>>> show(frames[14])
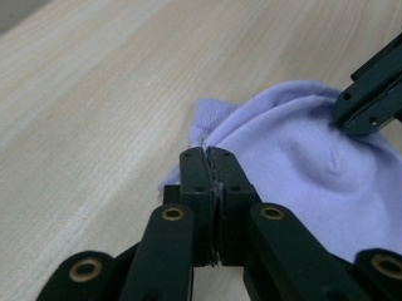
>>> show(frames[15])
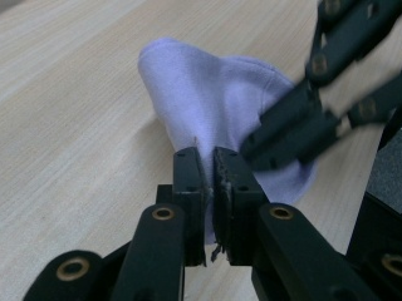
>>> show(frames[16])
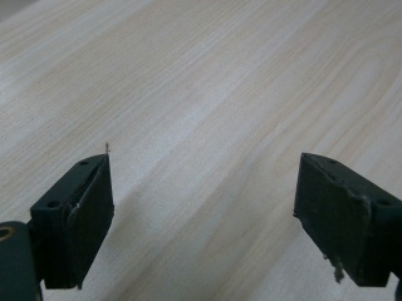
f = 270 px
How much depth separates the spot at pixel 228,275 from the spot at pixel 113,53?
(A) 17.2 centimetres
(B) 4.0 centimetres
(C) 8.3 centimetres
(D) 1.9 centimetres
B
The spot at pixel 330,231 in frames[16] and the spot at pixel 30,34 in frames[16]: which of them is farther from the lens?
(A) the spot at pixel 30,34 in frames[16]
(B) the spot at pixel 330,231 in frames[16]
A
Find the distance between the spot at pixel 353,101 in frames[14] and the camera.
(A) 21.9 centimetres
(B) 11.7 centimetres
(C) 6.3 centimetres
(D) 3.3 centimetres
B
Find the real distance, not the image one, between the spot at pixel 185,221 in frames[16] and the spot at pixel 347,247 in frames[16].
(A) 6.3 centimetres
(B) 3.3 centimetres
A
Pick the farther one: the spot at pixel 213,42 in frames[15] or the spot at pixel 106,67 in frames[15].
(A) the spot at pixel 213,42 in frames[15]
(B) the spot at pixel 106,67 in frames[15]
A
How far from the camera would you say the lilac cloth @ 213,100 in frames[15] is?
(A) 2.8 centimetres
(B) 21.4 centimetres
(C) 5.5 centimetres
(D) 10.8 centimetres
D
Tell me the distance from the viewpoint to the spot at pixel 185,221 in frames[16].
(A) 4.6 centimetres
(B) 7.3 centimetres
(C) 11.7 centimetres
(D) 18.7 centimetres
C
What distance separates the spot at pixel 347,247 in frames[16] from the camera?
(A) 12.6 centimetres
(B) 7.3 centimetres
B
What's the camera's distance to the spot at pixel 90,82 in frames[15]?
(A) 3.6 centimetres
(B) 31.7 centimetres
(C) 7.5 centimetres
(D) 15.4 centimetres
D
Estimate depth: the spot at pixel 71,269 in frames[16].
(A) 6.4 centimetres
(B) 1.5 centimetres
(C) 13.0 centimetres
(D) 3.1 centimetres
A
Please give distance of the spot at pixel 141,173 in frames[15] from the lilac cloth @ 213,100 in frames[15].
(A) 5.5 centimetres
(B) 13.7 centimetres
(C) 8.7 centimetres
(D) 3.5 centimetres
A
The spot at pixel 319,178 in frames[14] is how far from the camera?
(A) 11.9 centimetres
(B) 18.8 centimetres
A
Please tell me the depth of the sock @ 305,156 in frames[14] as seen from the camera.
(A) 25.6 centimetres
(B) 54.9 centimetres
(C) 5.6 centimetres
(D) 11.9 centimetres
D
